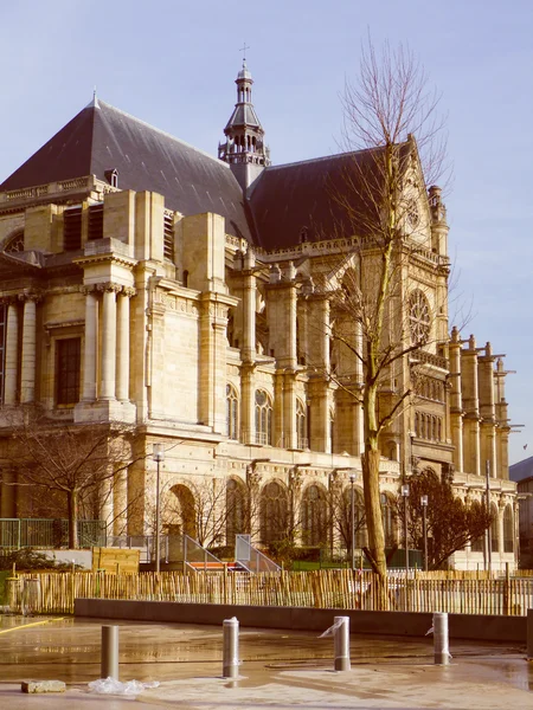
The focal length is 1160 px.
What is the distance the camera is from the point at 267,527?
6300 centimetres

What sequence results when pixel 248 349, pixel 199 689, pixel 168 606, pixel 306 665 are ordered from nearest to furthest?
pixel 199 689 → pixel 306 665 → pixel 168 606 → pixel 248 349

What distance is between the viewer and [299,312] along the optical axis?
2940 inches

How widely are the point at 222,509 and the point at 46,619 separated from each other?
1131 inches

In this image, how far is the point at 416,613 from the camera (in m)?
22.8

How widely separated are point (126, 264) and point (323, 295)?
18.3 meters

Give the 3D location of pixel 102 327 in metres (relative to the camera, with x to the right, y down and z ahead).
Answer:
(-7.63, -1.29, 54.00)

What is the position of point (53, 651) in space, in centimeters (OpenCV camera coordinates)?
(-352, 491, 1923)

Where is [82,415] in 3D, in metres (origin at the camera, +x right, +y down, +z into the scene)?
(-8.38, 2.78, 52.84)

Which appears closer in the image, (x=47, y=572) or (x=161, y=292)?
(x=47, y=572)

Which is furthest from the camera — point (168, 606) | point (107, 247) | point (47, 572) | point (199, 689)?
point (107, 247)

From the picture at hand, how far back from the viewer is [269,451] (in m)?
64.0

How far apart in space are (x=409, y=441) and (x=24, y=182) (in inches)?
1227

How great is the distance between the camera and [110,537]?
1941 inches

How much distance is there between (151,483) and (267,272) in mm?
29023

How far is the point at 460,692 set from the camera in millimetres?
14000

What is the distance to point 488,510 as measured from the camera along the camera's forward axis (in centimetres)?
7194

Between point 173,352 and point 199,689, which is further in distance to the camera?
point 173,352

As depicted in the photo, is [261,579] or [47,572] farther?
[47,572]

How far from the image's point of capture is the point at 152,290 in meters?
55.7

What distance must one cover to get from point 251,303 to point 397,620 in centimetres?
4551

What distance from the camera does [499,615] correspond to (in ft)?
71.8

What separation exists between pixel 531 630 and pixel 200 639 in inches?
281
